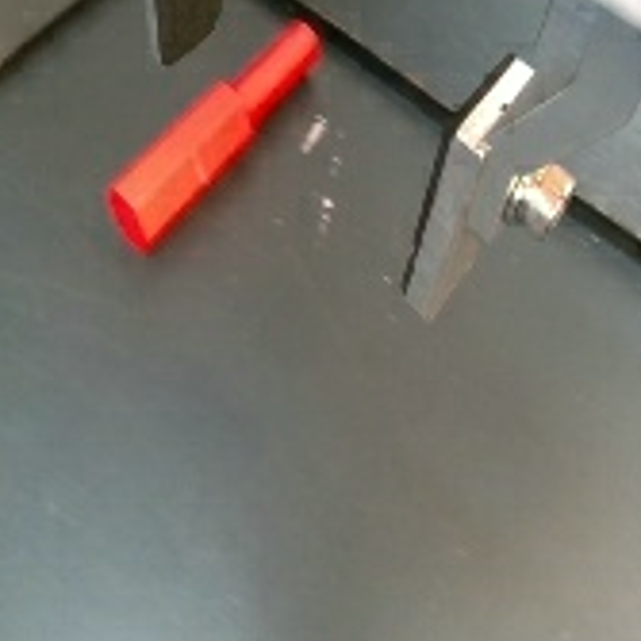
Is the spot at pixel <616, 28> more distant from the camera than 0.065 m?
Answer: Yes.
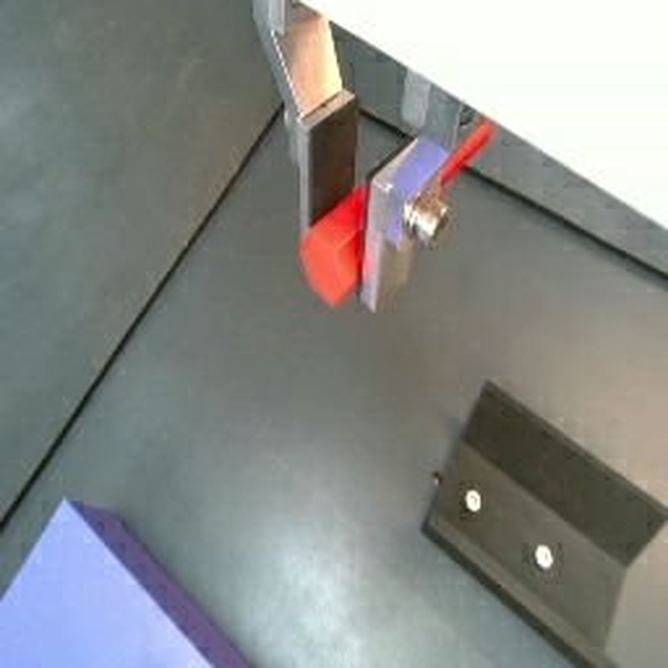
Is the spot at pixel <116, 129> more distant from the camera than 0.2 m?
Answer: Yes.
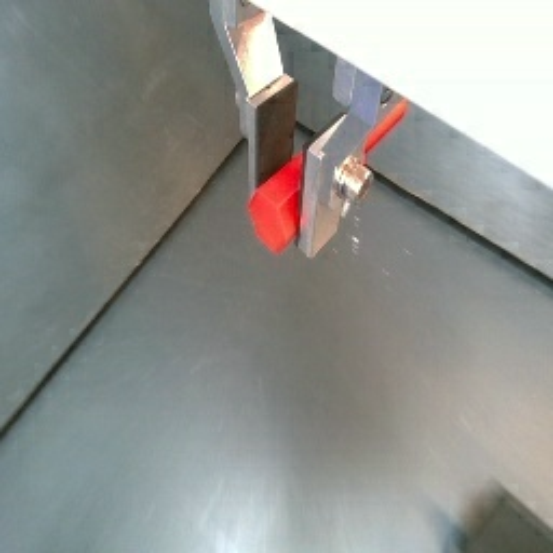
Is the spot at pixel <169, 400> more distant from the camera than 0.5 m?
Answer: No.
